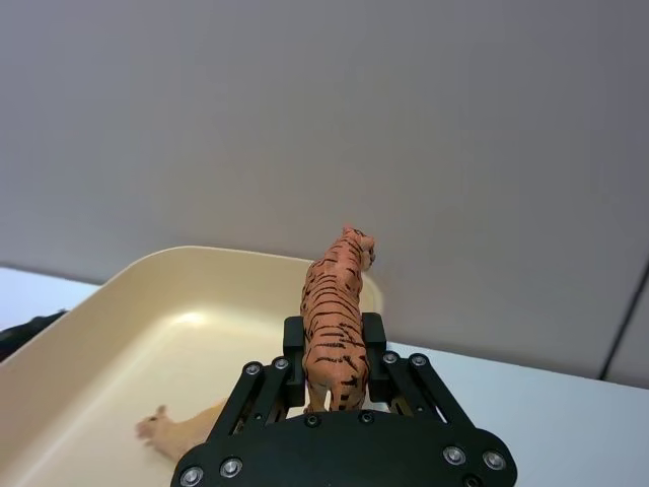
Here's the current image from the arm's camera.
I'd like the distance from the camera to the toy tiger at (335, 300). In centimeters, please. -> The toy tiger at (335, 300) sits about 16.5 cm away.
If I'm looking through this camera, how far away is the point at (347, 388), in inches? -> The point at (347, 388) sits about 5.7 in away.
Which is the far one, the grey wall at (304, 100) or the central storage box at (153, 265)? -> That would be the central storage box.
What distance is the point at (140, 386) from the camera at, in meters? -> It's roughly 0.358 m from the lens.
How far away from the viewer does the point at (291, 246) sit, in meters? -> That's 0.372 m.
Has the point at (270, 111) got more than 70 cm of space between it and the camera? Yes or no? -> No
